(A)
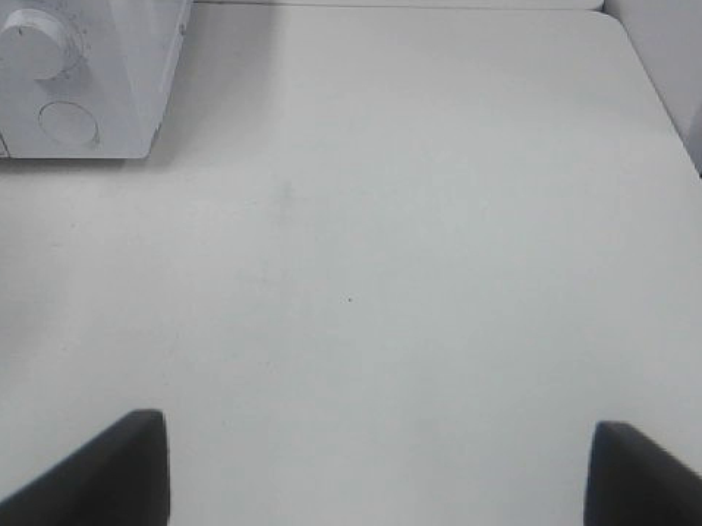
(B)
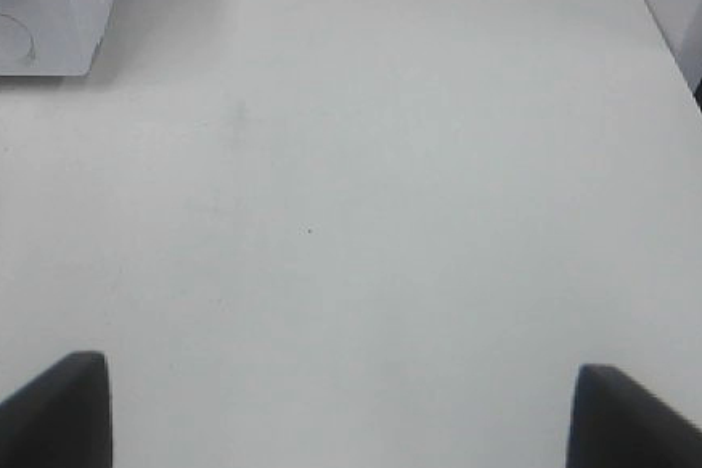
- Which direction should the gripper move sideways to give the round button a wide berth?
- Right.
